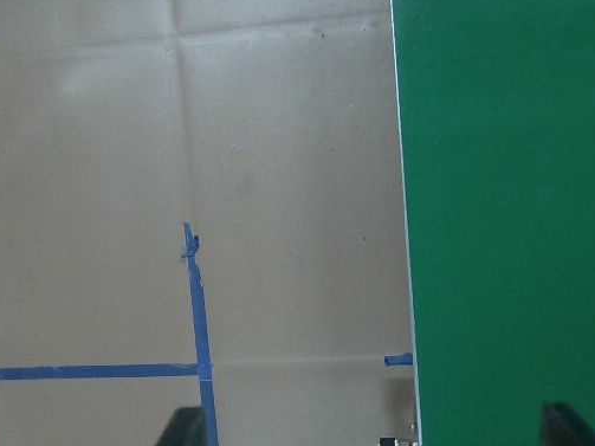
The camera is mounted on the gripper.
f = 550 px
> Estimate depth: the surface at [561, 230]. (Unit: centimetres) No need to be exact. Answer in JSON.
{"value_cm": 30}
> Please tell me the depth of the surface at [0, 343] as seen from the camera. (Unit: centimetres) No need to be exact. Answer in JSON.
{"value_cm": 46}
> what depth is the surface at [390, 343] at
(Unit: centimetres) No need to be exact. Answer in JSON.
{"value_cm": 40}
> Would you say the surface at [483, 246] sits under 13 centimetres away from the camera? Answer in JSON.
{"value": false}
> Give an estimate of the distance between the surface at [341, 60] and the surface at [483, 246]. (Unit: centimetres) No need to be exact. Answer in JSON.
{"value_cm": 17}
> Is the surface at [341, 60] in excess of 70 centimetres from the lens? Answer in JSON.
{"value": false}
